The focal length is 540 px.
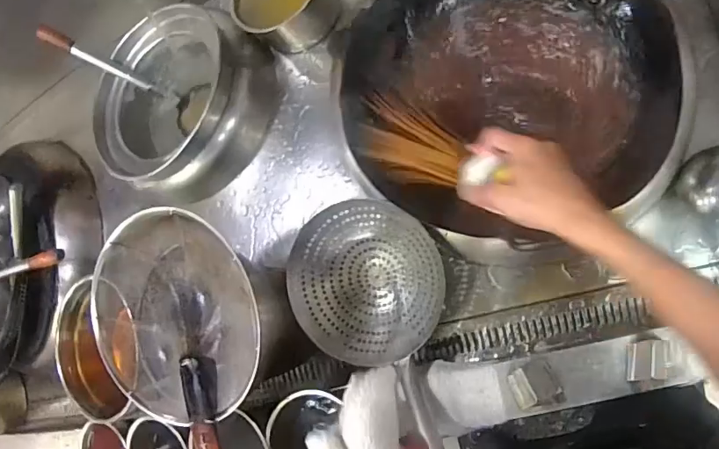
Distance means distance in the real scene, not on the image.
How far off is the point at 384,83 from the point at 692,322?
536mm

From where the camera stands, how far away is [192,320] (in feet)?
2.418

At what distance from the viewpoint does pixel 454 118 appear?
0.752 m

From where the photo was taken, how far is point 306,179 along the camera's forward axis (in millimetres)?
935

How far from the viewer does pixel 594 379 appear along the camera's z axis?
25.46 inches

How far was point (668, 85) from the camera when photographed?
0.569m

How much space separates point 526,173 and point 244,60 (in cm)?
61.4

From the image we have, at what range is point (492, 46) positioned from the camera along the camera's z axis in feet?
2.436

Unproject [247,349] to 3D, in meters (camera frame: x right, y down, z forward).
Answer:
(-0.150, 0.156, 0.681)

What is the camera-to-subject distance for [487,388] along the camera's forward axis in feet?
2.328

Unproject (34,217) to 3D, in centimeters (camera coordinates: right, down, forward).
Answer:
(-71.6, -3.4, 101.9)

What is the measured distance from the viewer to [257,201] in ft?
3.199

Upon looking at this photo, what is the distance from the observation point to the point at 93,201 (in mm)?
1130

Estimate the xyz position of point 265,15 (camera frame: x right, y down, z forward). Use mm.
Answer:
(-196, -396, 976)
